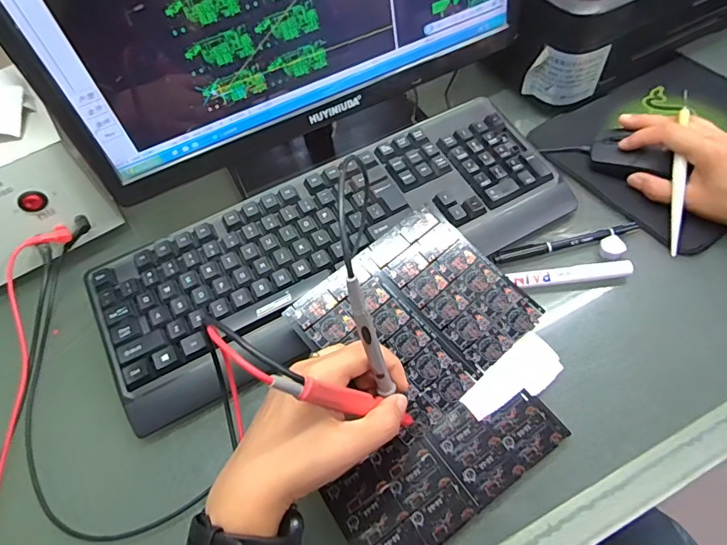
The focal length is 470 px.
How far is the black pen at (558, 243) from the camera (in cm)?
43.9
